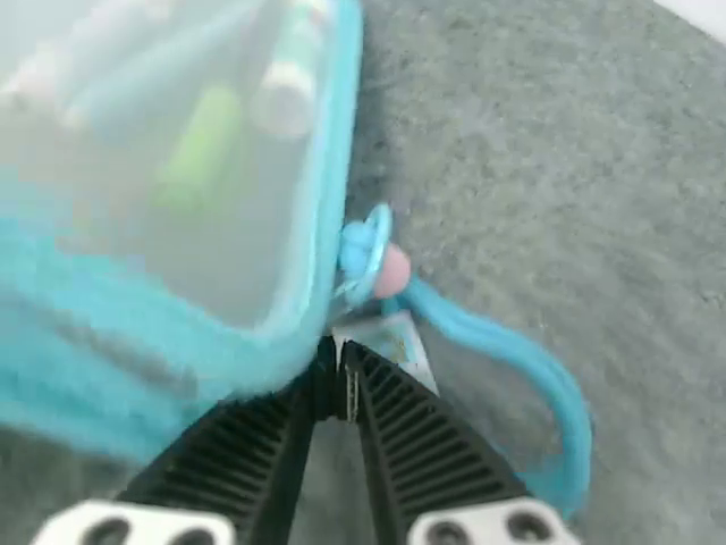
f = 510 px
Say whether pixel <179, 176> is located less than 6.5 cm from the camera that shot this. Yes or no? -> No.
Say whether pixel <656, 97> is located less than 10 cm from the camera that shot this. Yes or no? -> No.
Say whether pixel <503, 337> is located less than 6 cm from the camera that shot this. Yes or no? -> No.
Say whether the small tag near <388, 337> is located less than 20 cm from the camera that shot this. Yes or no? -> Yes.
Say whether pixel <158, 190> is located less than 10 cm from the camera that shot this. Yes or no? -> No.
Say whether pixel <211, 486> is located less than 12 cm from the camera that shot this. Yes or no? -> Yes.
